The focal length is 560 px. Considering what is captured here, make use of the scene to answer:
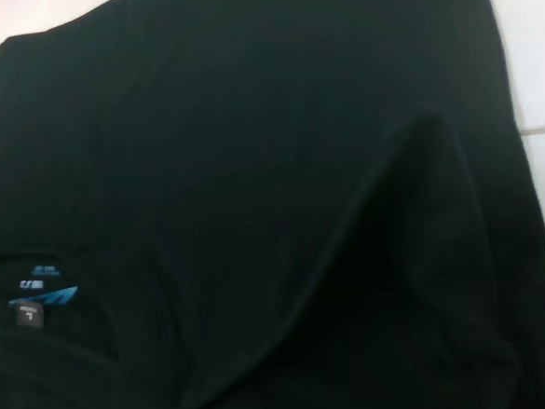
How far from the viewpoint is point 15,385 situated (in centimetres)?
30.5

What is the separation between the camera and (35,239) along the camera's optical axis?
36.9cm

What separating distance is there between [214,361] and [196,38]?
0.822 ft

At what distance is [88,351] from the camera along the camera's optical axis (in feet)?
0.980

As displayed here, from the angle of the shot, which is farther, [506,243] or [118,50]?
[118,50]

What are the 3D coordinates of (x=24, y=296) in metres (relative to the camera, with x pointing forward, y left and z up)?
(0.339, 0.147, -0.055)

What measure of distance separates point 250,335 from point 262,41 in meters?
0.212

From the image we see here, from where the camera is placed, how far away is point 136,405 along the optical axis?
270mm

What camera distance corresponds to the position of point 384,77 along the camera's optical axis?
0.328m

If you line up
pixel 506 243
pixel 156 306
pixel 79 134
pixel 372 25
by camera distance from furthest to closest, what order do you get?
pixel 79 134, pixel 372 25, pixel 156 306, pixel 506 243

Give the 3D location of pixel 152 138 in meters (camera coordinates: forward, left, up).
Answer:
(0.376, 0.080, 0.044)

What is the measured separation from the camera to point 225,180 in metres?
0.330

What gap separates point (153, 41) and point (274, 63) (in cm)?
11.9

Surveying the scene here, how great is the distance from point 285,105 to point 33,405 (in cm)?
21.6

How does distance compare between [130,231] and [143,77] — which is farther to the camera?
[143,77]

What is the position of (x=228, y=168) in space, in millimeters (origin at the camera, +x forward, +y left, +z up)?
(335, 26, 22)

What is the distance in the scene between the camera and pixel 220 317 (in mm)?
281

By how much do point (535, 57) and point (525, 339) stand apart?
0.516 feet

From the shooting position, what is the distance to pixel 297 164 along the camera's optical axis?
316 millimetres

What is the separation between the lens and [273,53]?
0.378 metres

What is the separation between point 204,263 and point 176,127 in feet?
0.366

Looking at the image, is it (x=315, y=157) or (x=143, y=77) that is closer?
(x=315, y=157)

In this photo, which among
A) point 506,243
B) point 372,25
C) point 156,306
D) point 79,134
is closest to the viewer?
point 506,243
